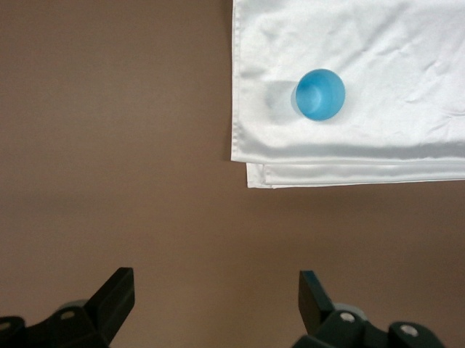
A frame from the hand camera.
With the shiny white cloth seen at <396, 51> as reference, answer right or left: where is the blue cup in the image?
left
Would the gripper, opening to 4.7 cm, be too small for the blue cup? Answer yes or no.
yes
